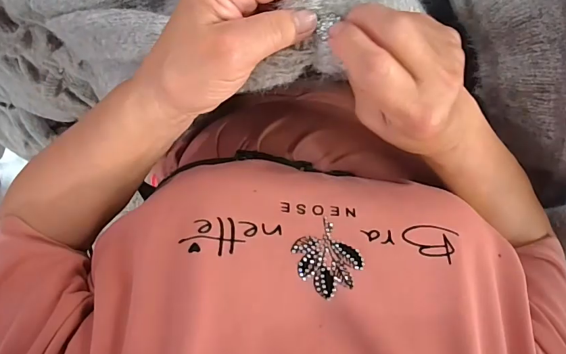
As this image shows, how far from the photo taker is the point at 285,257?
0.217 m

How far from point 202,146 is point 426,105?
20.3 centimetres

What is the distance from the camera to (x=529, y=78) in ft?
0.967

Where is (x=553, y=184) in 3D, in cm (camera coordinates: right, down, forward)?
(26.1, 1.8, 34.3)

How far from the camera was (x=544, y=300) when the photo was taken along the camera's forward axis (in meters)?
0.243

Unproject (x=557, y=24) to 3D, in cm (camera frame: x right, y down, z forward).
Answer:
(22.1, -11.0, 26.2)

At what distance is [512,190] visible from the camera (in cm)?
28.2

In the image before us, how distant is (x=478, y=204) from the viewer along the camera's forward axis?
0.275 m

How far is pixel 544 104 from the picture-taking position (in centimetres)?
29.3

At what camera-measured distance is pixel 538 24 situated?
27.3cm

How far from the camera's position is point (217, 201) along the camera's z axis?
0.230m

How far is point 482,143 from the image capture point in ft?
0.857

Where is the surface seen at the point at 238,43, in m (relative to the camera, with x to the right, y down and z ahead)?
(-0.021, -0.063, 0.190)
